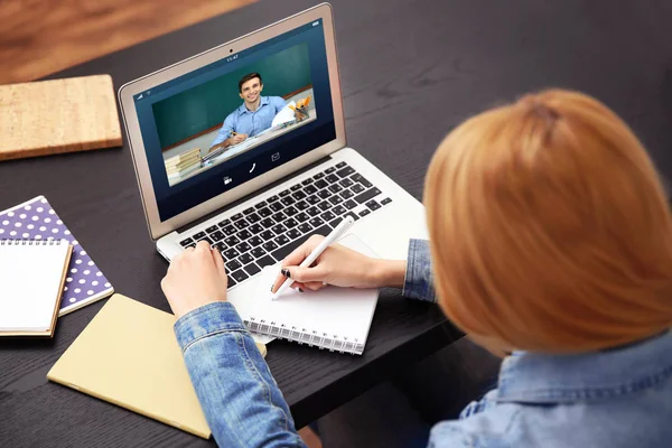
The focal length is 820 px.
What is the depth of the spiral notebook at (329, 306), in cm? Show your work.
Endpoints: (253, 298), (378, 298)
Physical span ≈ 16.2 cm
Span in the image = 378 − 253 = 125 px
Depth = focal length × physical span ÷ span in the image = 820 × 16.2 ÷ 125 = 106.3 cm
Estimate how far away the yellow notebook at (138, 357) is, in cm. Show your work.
Endpoints: (46, 373), (210, 435)
Physical span ≈ 21.6 cm
Span in the image = √((210 − 46)² + (435 − 373)²) = 175 px
Depth = focal length × physical span ÷ span in the image = 820 × 21.6 ÷ 175 = 101.2 cm
